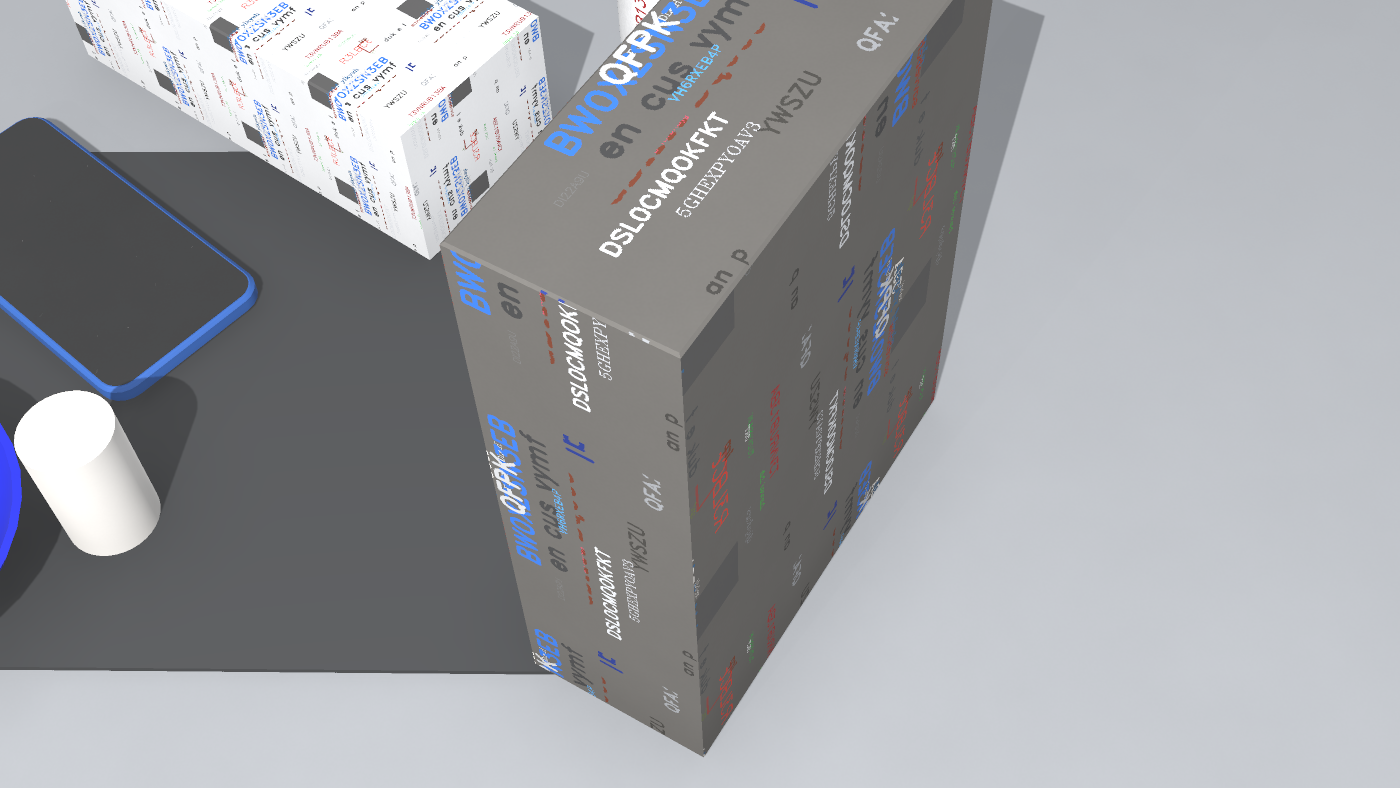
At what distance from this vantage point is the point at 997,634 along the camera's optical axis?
1.863 feet

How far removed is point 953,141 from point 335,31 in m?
0.265

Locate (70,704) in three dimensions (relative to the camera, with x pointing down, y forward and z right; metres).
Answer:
(0.102, 0.562, -0.207)

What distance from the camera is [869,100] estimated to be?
16.30 inches

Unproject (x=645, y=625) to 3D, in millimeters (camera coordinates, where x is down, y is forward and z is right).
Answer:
(66, 489, -16)

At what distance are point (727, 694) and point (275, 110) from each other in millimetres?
295

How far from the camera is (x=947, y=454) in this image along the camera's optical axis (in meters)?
0.610

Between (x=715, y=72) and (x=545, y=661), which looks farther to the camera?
(x=545, y=661)

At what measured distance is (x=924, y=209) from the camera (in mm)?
497

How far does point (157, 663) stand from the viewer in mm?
567

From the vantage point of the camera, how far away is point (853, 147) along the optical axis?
1.360ft

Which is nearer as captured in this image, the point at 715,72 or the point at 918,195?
the point at 715,72

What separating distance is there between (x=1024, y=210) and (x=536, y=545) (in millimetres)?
281

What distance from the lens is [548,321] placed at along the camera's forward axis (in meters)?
0.390

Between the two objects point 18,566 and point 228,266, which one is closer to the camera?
point 18,566

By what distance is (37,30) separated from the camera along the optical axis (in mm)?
753

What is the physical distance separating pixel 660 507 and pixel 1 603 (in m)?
0.278
